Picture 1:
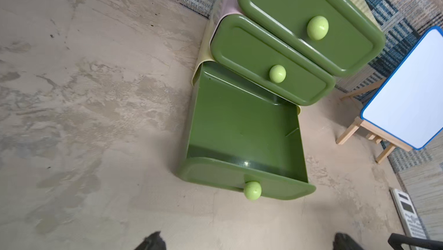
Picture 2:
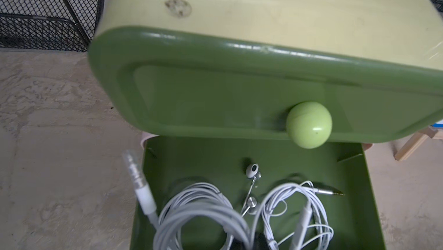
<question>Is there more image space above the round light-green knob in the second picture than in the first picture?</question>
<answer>yes</answer>
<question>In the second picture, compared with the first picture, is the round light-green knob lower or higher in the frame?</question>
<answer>lower</answer>
